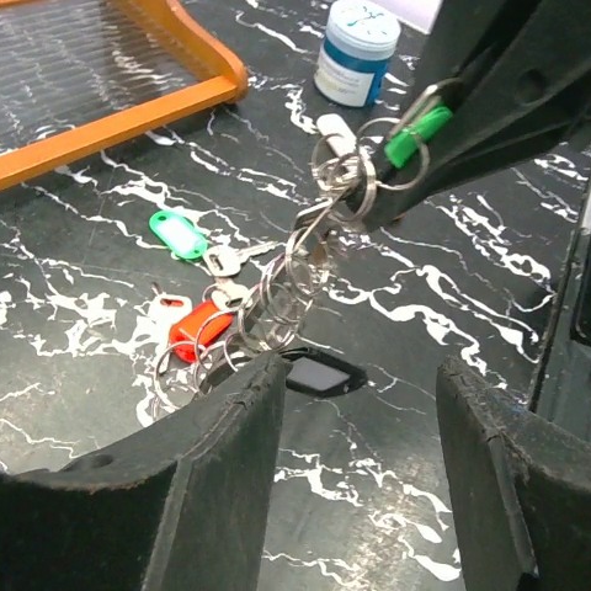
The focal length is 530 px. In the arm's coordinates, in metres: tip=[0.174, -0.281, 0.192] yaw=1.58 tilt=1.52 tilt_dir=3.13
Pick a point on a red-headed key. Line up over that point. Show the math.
Red-headed key: at (186, 326)
Where the gripper would land: (267, 519)
Offset right in the image ≈ -0.062 m
Offset up in the image ≈ 0.104 m
Image right, in the arm's axes = (cos(yaw), sin(yaw)) = (cos(1.58), sin(1.58)) = (-0.009, 1.000)
Image up, in the arm's axes = (-sin(yaw), cos(yaw)) = (-1.000, -0.009)
Move = offset right × image right + offset up × image up = -0.062 × (-0.009, 1.000) + 0.104 × (-1.000, -0.009) = (-0.103, -0.063) m
Goal = tip + move = (0.174, -0.281) + (-0.103, -0.063) = (0.071, -0.344) m
Distance to move = √((-0.103)² + (-0.063)²) = 0.121 m
Lined up to begin with (within 0.02 m)? 0.121 ≥ 0.02, so no
